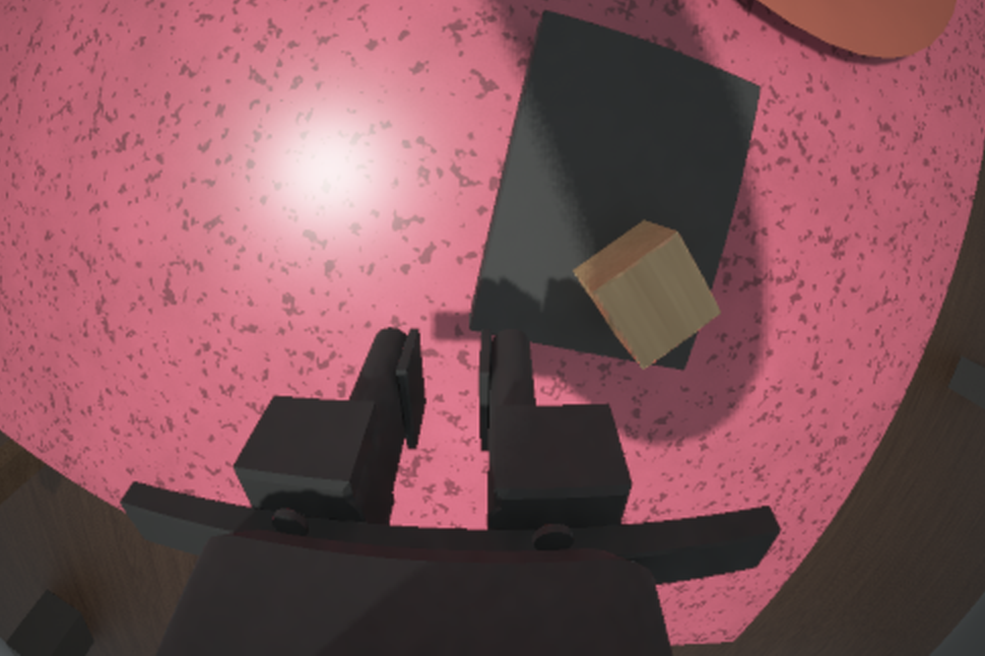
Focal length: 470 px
[request] The box at x=608, y=175: still ahead of the fingertips after they advance 0.037m in the direction they face? Yes or no?
[reply] yes
[request] The cube at x=648, y=291: still ahead of the fingertips after they advance 0.06m in the direction they face? Yes or no?
[reply] no
[request] The spot at pixel x=212, y=325: still ahead of the fingertips after they advance 0.2m in the direction they face? Yes or no?
[reply] no
[request] The spot at pixel x=955, y=145: still ahead of the fingertips after they advance 0.05m in the direction they face? Yes or no?
[reply] yes
[request] Operator question: is the spot at pixel x=212, y=325 to the gripper's left in this view? Yes or no?
[reply] yes
[request] The gripper must shift which way to line up with the cube at x=648, y=291, left or right?
[reply] right
[request] How far sideways must you move the gripper to be aligned with the box at x=608, y=175? A rough figure will do.
[reply] 0.05m to the right
